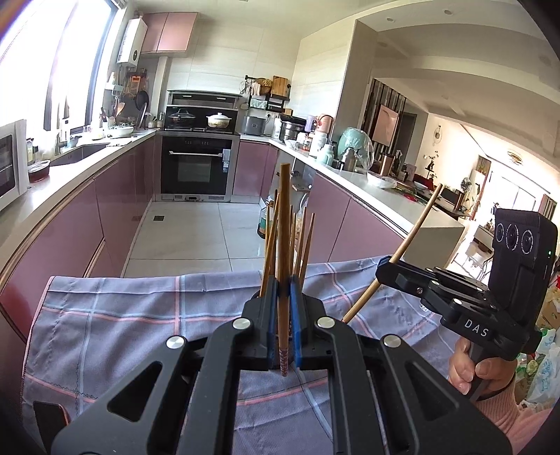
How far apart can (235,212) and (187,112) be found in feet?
4.28

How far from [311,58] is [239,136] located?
1304mm

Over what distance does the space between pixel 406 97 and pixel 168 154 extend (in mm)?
4377

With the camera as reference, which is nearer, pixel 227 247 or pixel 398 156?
pixel 227 247

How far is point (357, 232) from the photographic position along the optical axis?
102.9cm

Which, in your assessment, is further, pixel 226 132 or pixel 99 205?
pixel 226 132

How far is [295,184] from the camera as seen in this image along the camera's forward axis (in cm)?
181.5

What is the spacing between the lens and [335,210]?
1.21 metres

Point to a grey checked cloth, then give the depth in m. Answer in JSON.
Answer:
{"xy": [122, 315], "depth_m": 0.259}

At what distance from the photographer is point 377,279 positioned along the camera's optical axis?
0.519 ft

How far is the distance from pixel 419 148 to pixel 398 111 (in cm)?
109.1

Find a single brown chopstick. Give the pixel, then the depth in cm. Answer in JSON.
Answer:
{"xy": [284, 245], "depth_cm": 11.5}

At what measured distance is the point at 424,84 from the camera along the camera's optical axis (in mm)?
2336

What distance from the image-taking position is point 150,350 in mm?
229

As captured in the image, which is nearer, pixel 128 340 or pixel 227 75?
pixel 128 340

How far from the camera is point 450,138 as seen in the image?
3.45 m

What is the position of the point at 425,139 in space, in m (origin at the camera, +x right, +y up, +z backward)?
(3.277, 1.966, -3.811)

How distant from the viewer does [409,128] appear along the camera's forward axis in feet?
12.02

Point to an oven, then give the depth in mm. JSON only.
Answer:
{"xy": [196, 171], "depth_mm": 2178}

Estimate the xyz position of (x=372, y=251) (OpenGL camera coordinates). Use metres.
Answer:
(0.420, -0.116, -0.927)
